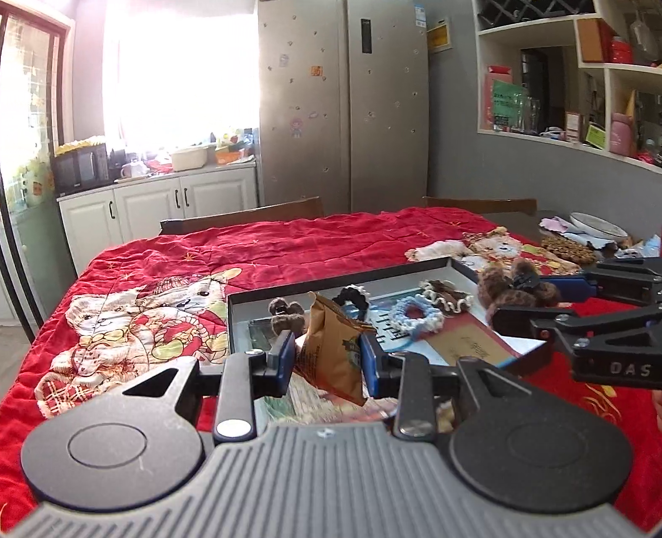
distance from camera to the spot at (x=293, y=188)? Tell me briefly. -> It's about 1.47 meters away.
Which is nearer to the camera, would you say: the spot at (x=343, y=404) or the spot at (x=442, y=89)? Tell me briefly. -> The spot at (x=343, y=404) is closer.
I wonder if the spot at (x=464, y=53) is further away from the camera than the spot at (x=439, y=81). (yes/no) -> No
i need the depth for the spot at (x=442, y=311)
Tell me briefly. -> The camera is 0.37 meters from the spot at (x=442, y=311).
